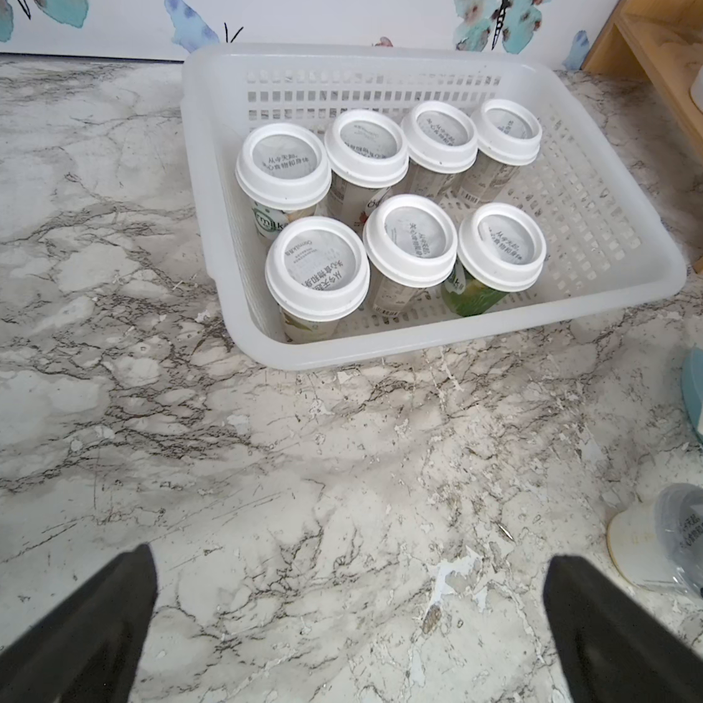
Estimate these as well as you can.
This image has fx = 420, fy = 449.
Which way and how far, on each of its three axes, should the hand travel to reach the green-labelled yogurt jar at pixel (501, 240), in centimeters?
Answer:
Right: 11.9 centimetres, then up: 0.5 centimetres, then forward: 25.6 centimetres.
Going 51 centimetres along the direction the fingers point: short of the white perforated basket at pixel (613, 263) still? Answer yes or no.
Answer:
No.
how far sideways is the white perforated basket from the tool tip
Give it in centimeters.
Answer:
Right: 21.7 centimetres.
